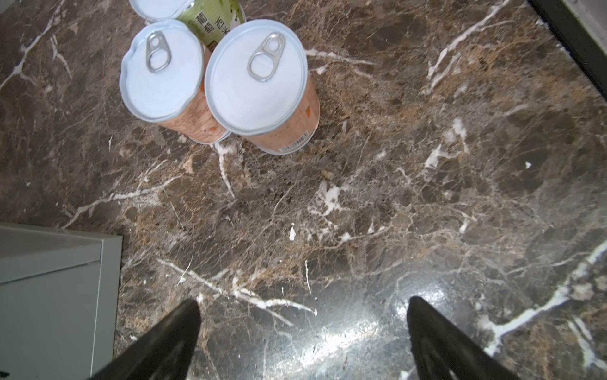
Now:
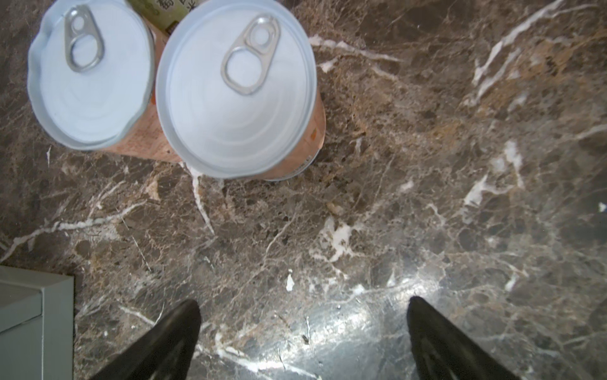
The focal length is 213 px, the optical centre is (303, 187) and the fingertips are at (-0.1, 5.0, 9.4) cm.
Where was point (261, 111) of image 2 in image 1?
[271, 92]
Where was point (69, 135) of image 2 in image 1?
[143, 113]
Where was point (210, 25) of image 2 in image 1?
[241, 40]
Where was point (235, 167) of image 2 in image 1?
[253, 128]
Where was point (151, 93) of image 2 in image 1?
[201, 83]
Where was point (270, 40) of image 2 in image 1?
[279, 47]
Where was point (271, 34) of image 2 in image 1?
[279, 44]
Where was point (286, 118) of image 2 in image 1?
[288, 95]
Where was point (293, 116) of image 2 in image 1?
[292, 93]
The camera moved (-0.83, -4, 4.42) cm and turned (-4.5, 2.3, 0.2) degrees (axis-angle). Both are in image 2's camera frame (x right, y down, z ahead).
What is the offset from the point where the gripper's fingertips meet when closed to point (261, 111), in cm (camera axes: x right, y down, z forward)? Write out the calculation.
Match in image 1: (271, 92)
Lens distortion: small, but non-square pixels can throw off triangulation
Depth ≈ 9.3 cm
Right of the camera ≈ -1.8 cm
Down from the camera ≈ -3.1 cm
From the fingertips = (right, down, depth) - fingertips = (-1.8, -3.1, 9.3) - (-0.1, 5.0, 9.4) = (-1.7, -8.1, -0.1) cm
Would the fingertips close on that exact spot? no
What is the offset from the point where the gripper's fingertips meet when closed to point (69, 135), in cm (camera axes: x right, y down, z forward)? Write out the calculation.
Match in image 1: (143, 113)
Lens distortion: small
With the camera's turn undone = (143, 113) rotated by (4.5, -2.3, -0.2) degrees = (123, 92)
Shift in x = 123 - 69 = 54 px
Pixels from centre = 123 - 303 = -180 px
Depth = (focal length · move right - pixels from centre · move ahead) / shift = (213 · (-0.83) - (-180) · 4.42) / 54 = (-176.79 - (-795.6)) / 54 = 618.81 / 54 = 11.5 cm
Right of the camera ≈ -12.7 cm
Down from the camera ≈ -2.6 cm
From the fingertips = (right, down, depth) - fingertips = (-12.7, -2.6, 11.5) - (-0.1, 5.0, 9.4) = (-12.6, -7.6, 2.1) cm
Would the fingertips close on that exact spot? no
